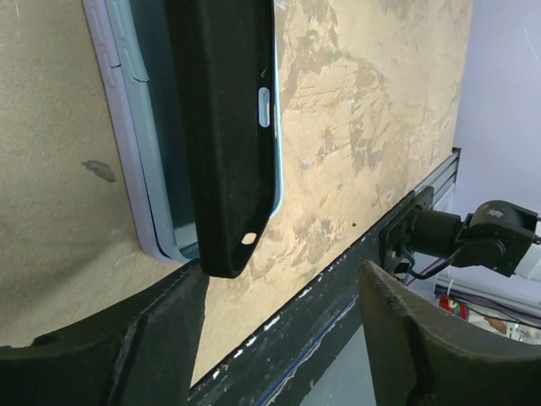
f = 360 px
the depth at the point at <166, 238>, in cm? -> 15.8 centimeters
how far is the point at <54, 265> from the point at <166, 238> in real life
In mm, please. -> 41 millimeters
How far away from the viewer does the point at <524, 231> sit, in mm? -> 387 millimeters
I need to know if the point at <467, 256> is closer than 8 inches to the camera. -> no
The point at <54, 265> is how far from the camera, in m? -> 0.143 meters
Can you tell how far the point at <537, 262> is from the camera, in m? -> 0.384 meters
